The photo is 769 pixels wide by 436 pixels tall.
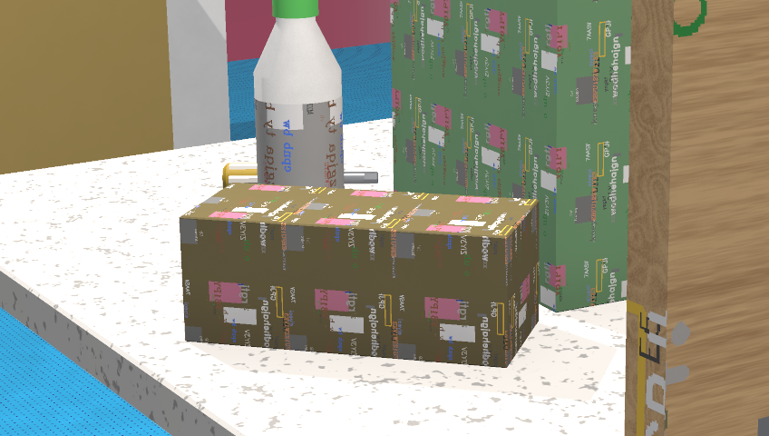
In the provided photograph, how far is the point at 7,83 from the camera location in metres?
3.901

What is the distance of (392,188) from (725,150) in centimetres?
79.0

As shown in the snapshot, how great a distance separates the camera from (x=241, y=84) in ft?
18.719

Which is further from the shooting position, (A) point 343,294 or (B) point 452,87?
(B) point 452,87

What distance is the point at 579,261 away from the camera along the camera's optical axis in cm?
105.4

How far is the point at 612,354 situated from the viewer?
98.4 centimetres

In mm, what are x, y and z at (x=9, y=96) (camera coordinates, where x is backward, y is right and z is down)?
(-3910, -809, -261)

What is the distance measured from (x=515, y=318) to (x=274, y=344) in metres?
0.135

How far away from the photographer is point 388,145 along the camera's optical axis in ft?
4.867

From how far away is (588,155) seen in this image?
104.0 centimetres

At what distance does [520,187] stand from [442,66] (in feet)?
0.370

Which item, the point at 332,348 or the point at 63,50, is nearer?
the point at 332,348

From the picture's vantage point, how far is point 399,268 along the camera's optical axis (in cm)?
96.9

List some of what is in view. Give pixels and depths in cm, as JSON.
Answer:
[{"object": "bottle", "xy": [298, 103], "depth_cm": 116.5}]

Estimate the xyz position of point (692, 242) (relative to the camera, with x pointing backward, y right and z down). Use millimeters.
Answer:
(-564, 96, 7)

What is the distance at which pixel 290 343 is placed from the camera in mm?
999

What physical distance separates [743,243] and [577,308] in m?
0.487

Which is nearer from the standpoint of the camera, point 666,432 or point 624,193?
point 666,432
